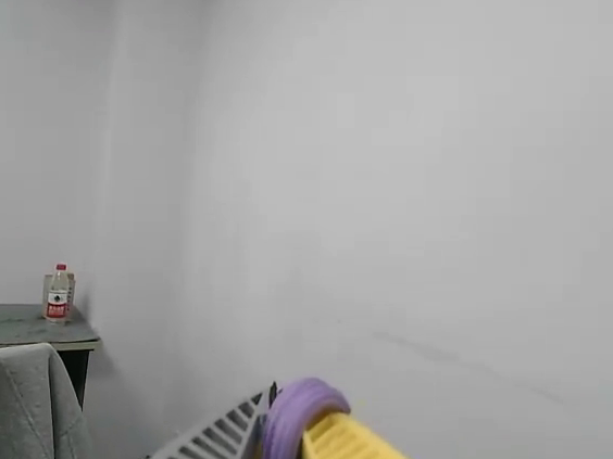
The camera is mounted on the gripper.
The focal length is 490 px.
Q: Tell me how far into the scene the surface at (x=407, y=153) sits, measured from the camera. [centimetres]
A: 108.5 centimetres.
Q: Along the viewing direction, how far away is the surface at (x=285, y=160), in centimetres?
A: 146.3 centimetres.
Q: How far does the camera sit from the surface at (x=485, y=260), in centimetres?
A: 91.9 centimetres.
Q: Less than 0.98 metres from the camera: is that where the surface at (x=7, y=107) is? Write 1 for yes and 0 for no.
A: 0
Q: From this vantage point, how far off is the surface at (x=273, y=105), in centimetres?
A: 151.7 centimetres.
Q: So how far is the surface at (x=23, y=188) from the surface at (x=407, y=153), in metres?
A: 1.525 metres.
